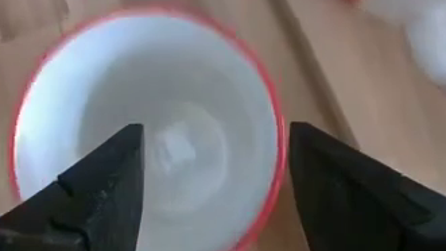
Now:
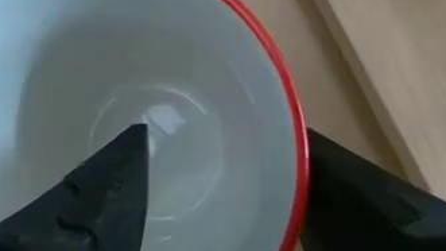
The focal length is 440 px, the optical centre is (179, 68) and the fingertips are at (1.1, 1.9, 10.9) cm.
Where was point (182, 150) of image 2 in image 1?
[199, 156]
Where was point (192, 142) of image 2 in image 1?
[206, 150]
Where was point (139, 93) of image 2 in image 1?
[169, 114]
